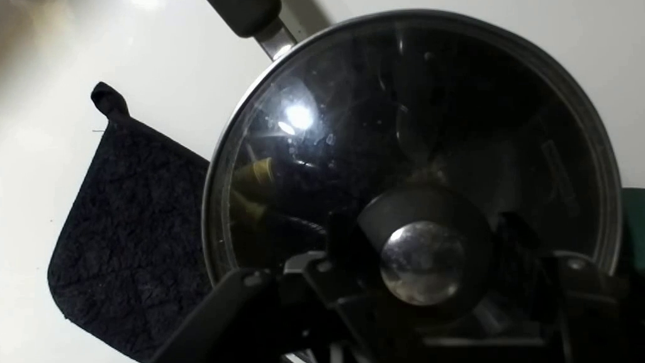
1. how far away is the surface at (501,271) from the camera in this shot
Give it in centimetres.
15.5 centimeters.
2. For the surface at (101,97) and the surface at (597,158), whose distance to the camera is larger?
The surface at (101,97).
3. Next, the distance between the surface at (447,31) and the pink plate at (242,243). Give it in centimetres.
No pink plate in view.
